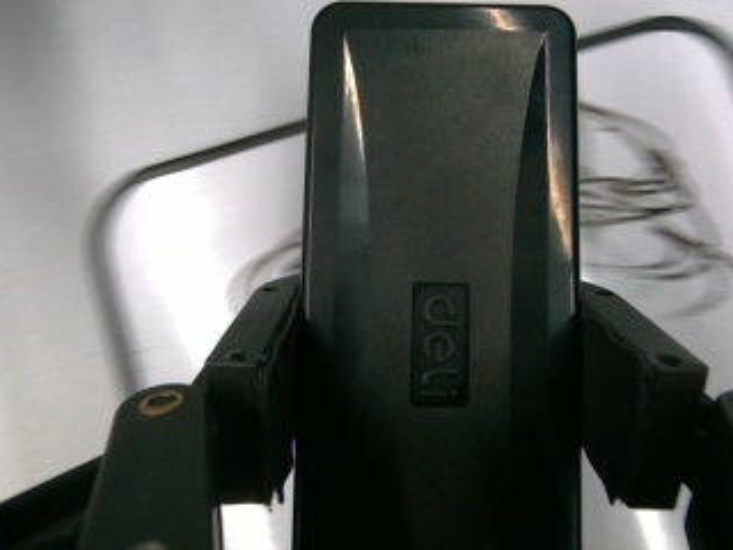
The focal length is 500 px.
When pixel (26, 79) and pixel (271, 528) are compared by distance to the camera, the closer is pixel (271, 528).
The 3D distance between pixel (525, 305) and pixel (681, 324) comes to 0.058m.
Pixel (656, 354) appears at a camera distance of 0.064m.
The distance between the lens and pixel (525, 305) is 0.077m.
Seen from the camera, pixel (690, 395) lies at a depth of 0.060m.
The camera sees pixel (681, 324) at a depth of 0.111m.
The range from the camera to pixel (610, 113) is 0.116m.
